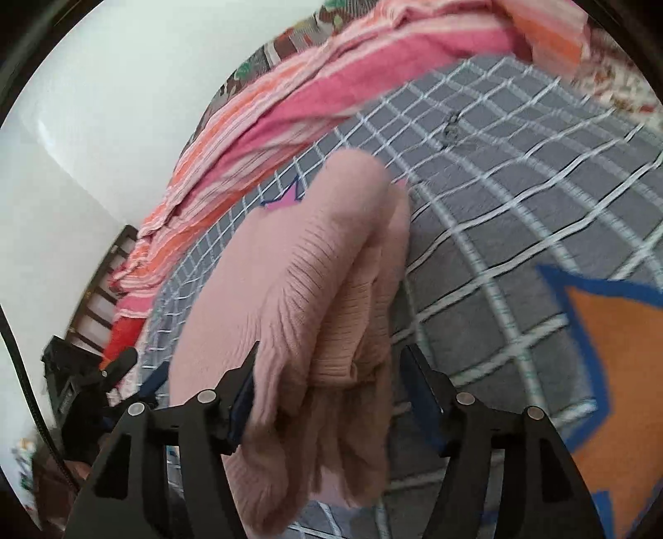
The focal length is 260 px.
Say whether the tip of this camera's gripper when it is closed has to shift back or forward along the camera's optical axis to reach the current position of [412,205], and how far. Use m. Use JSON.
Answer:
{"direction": "forward", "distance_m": 0.046}

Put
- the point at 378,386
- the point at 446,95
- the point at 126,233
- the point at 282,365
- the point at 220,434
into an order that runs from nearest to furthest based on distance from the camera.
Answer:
1. the point at 220,434
2. the point at 282,365
3. the point at 378,386
4. the point at 446,95
5. the point at 126,233

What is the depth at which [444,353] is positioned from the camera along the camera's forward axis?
0.103m

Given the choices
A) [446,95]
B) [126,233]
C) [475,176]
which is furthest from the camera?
[126,233]

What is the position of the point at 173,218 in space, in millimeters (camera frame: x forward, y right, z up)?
(571, -440, 173)

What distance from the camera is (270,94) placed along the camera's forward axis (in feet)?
1.133

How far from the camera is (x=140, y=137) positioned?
24.95 inches

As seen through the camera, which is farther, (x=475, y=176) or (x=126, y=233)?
(x=126, y=233)

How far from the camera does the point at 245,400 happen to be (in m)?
0.076

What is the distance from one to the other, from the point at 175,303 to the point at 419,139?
1.765ft

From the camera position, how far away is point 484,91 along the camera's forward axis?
0.610 ft

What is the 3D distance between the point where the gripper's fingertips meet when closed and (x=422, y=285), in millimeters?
57

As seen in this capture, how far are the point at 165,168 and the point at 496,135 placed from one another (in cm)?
107.2

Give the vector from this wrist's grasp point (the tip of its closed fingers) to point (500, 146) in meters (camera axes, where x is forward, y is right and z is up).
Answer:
(0.023, 0.130, 0.145)

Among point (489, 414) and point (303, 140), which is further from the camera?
point (303, 140)

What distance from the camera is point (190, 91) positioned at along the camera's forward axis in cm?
50.0

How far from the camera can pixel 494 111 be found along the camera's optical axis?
177 millimetres

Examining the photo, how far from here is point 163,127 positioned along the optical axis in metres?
0.605

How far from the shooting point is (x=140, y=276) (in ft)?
2.511

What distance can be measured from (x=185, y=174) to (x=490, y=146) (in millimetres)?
596

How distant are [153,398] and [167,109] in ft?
2.756

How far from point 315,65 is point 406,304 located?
0.410 meters

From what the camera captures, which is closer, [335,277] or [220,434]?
[220,434]

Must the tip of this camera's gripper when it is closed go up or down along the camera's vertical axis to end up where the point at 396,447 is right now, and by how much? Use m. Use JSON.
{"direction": "down", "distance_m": 0.039}

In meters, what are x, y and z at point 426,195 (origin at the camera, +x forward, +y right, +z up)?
(0.172, 0.066, 0.064)

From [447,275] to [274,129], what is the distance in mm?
402

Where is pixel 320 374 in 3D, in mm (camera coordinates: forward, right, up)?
(92, -6, -35)
